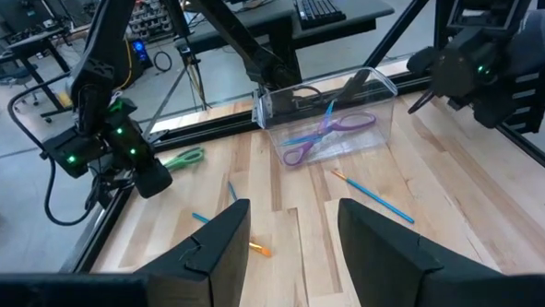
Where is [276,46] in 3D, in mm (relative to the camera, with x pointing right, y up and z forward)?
(13, 388, 1089)

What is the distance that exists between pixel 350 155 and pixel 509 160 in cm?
24.2

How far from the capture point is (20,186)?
2.762 m

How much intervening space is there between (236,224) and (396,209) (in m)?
0.408

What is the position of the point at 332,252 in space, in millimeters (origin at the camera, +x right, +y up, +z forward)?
(82, -136, 410)

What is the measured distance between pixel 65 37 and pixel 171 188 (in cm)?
486.6

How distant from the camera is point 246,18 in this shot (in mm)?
1098

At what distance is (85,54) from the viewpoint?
455mm

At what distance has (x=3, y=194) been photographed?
270.7cm

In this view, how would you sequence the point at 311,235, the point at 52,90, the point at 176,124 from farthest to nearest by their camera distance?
the point at 52,90, the point at 176,124, the point at 311,235

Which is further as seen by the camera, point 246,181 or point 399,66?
point 399,66

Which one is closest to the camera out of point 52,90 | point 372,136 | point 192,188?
point 372,136

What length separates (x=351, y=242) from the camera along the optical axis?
9.3cm

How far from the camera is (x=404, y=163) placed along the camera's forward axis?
0.512 m

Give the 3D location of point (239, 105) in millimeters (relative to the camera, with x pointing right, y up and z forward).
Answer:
(-93, 133, 834)

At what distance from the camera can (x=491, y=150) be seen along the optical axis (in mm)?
485

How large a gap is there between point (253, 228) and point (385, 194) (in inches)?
8.47

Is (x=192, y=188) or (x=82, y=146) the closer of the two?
(x=82, y=146)

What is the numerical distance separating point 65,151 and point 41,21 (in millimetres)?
4455

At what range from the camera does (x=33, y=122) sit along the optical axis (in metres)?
4.067

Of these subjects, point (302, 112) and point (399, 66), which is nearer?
point (302, 112)

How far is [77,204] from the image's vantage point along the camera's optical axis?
90.54 inches

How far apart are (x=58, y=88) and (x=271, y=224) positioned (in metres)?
5.160
